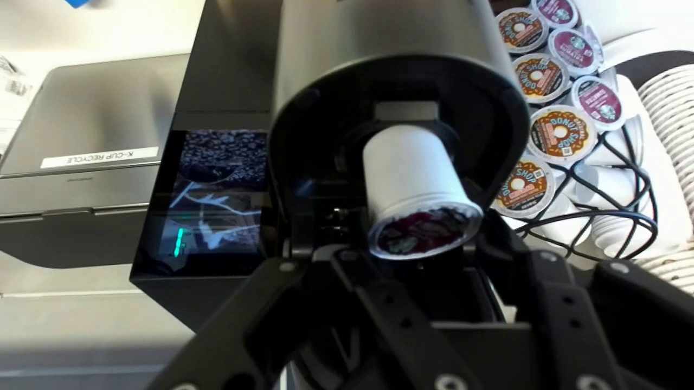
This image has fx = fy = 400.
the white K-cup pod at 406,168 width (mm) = 35
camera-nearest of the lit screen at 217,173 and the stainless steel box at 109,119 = lit screen
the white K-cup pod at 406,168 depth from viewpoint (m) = 0.147
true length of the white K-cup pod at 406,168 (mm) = 52
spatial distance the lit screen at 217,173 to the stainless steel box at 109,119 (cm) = 25.0
